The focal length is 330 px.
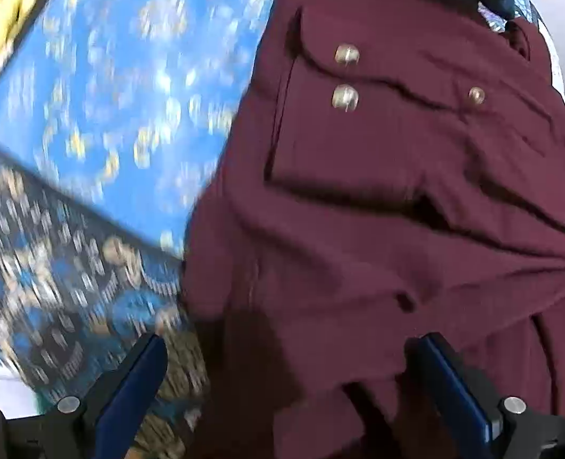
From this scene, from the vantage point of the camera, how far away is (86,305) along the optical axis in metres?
0.115

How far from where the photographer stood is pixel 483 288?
4.79 inches

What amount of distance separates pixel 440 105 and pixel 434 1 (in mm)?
135

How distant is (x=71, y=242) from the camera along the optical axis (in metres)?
0.118

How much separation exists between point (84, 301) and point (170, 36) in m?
0.126

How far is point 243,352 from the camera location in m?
0.109

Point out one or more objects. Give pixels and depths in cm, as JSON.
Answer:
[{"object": "maroon garment", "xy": [423, 224], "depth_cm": 13.4}, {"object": "blue patterned bedspread", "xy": [115, 118], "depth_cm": 12.5}]

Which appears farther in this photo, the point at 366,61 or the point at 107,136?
the point at 366,61

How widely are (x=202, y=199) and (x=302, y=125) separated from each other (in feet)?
0.174

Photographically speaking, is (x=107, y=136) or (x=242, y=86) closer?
(x=107, y=136)

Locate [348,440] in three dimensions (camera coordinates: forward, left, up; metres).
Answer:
(0.096, -0.023, -0.074)

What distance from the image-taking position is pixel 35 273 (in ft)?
0.364

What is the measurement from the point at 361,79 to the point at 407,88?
0.025 meters

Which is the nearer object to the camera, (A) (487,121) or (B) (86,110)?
(B) (86,110)

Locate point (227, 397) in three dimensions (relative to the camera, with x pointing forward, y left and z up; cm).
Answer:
(10.6, 2.1, -6.1)

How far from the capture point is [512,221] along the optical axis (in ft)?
0.429

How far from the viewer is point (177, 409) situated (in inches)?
4.55

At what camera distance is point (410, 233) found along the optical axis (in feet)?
0.429
